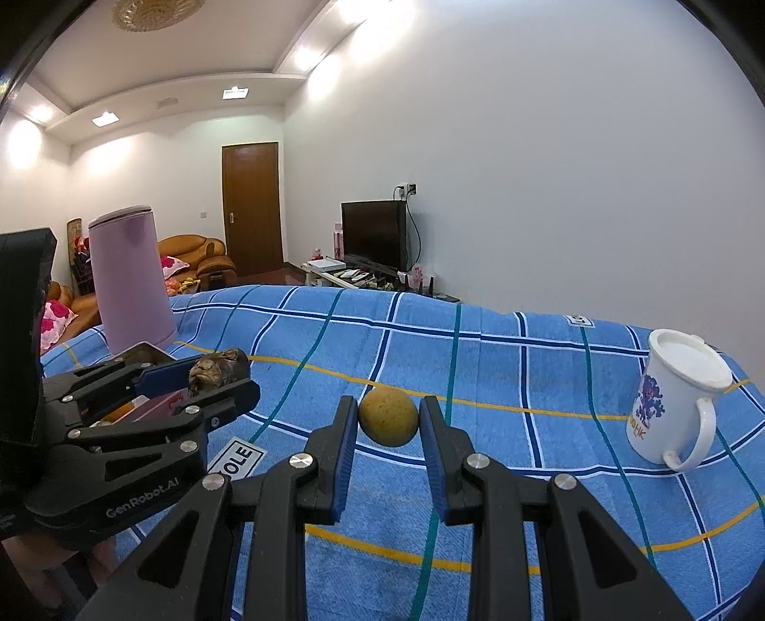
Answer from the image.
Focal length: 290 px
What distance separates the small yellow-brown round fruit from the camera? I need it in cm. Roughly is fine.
approximately 11 cm
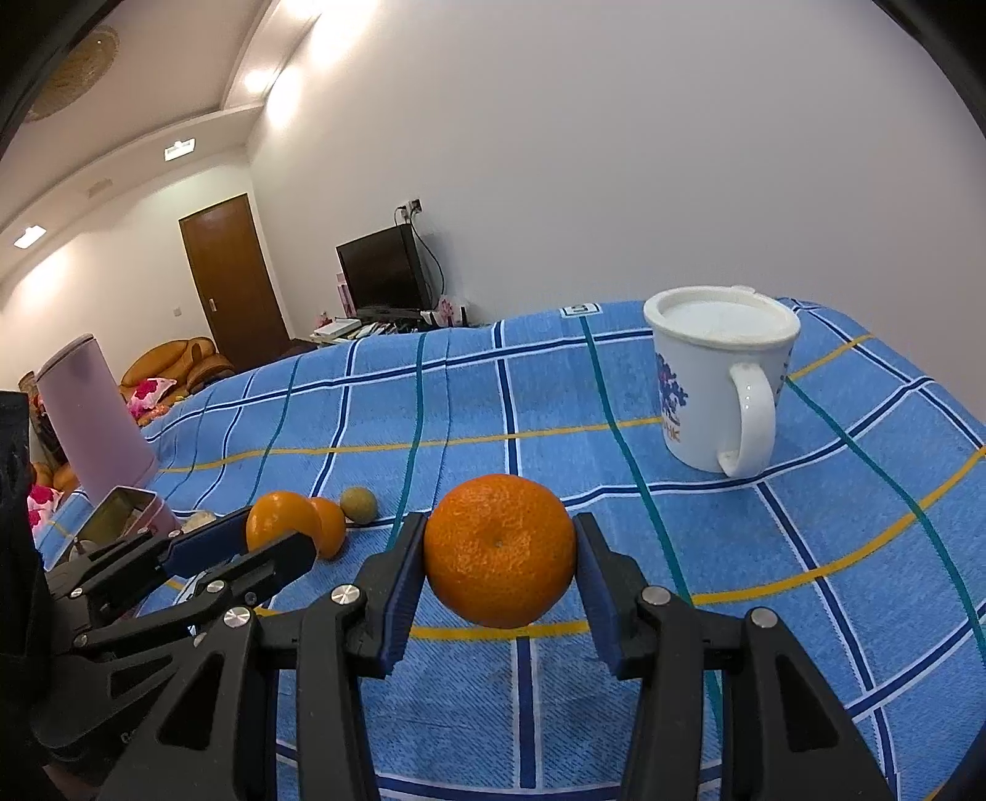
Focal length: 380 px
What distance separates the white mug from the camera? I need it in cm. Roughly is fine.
approximately 16 cm
